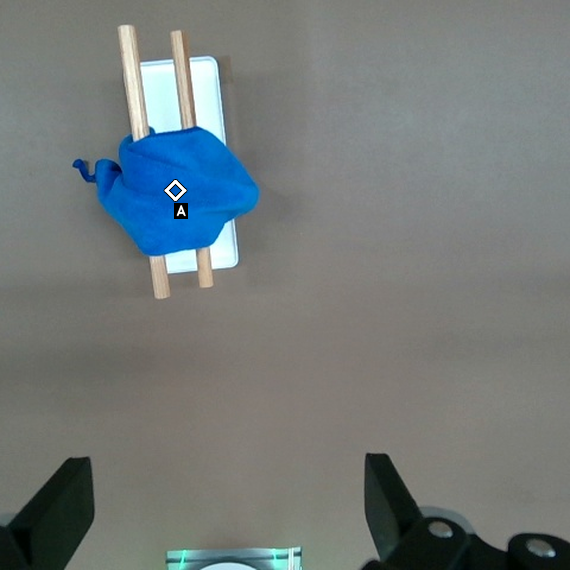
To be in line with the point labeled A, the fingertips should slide seven centimetres to the left.
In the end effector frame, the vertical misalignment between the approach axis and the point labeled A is thirteen centimetres up.
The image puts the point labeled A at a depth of forty-one centimetres.
